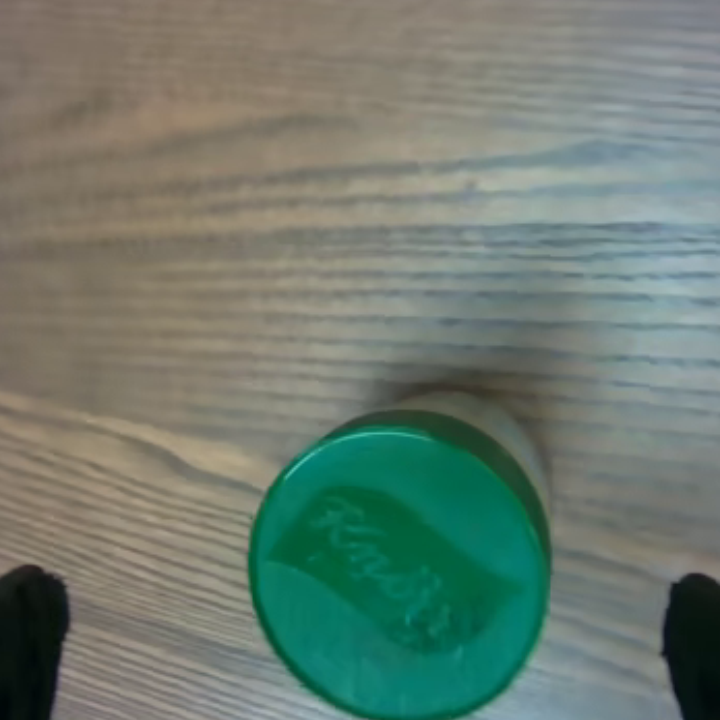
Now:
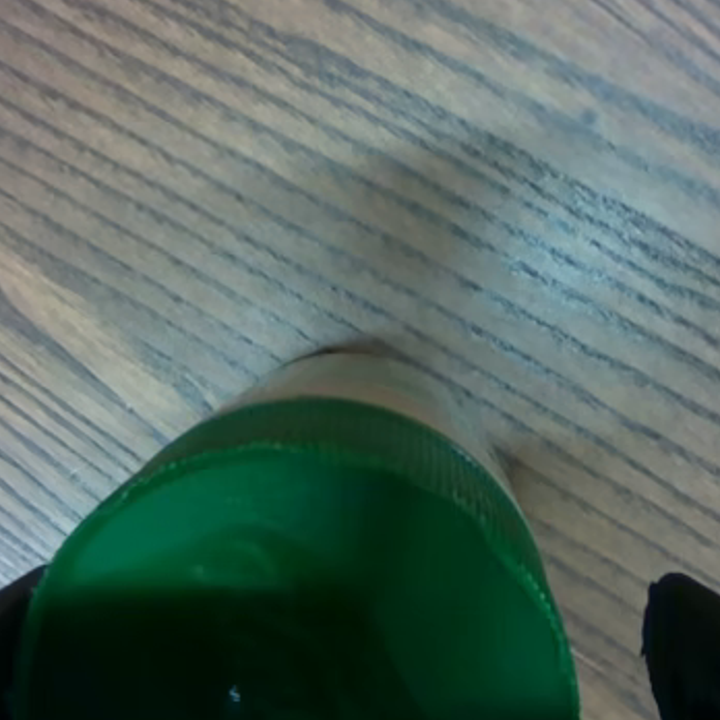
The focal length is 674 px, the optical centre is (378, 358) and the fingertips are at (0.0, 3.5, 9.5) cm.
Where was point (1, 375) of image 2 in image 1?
[204, 513]
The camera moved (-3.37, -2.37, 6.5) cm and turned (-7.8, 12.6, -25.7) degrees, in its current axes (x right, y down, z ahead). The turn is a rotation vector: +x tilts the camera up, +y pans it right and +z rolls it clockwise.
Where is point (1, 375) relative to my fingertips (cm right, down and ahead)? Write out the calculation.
Match in image 1: (204, 513)
Lens distortion: small
Without the rotation = (204, 513) rotated by (7.8, -12.6, 25.7) degrees = (7, 300)
Parallax in y = 300 - 375 = -75 px
Pixels from centre = 300 - 358 = -58 px
Depth = (focal length * move down - pixels from centre * move ahead) / parallax = (674 * (-2.37) - (-58) * 6.5) / (-75) = (-1597.38 - (-377)) / (-75) = -1220.38 / (-75) = 16.3 cm
Right of the camera = (x - centre x) * depth / focal length = (1 - 378) * 16.3 / 674 = -9.1 cm
Down from the camera = (y - centre y) * depth / focal length = (375 - 358) * 16.3 / 674 = 0.4 cm
From the fingertips = (right, down, depth) - fingertips = (-9.1, 0.4, 16.3) - (0.0, 3.5, 9.5) = (-9.1, -3.1, 6.8) cm
Between the fingers? no
